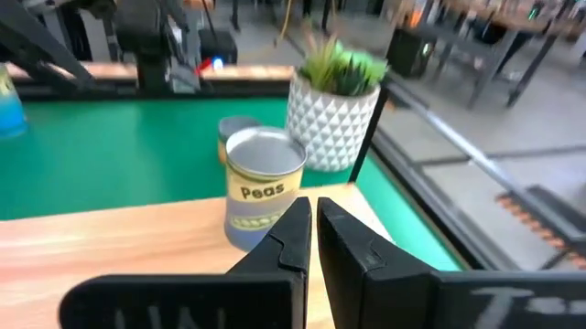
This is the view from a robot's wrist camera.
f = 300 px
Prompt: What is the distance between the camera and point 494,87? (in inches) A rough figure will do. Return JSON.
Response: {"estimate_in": 126}

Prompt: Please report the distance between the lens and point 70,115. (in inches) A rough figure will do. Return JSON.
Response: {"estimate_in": 19}

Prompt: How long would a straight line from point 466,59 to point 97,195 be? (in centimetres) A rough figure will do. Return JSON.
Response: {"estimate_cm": 388}

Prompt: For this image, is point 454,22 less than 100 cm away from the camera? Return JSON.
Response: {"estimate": false}

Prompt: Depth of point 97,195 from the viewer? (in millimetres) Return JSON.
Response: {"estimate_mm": 360}

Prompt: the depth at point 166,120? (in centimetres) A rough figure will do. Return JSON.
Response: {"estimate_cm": 51}

